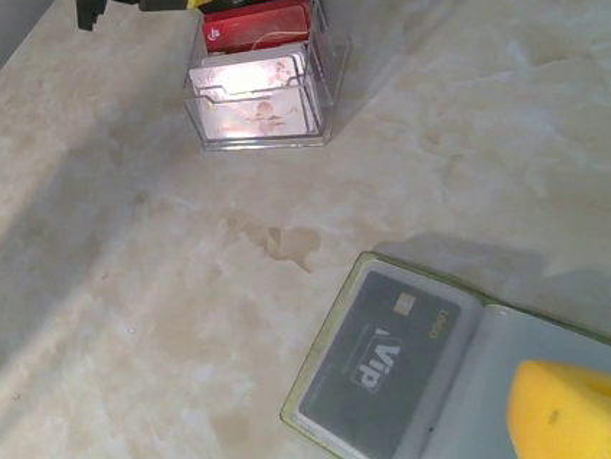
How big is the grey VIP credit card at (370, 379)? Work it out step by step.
Actual span ≈ 8.4 cm
Edges: (341, 439), (416, 289)
Span in the image = √((416 - 341)² + (439 - 289)²) = 168 px
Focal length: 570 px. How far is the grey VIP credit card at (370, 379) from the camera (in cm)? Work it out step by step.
Distance from the camera = focal length × actual span / span in the image = 570 × 8.4 / 168 = 28.5 cm
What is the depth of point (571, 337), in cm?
25.3
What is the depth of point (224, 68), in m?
0.406
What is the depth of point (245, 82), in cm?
40.2
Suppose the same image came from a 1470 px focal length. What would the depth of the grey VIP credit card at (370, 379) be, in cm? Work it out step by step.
Distance from the camera = focal length × actual span / span in the image = 1470 × 8.4 / 168 = 73.5 cm
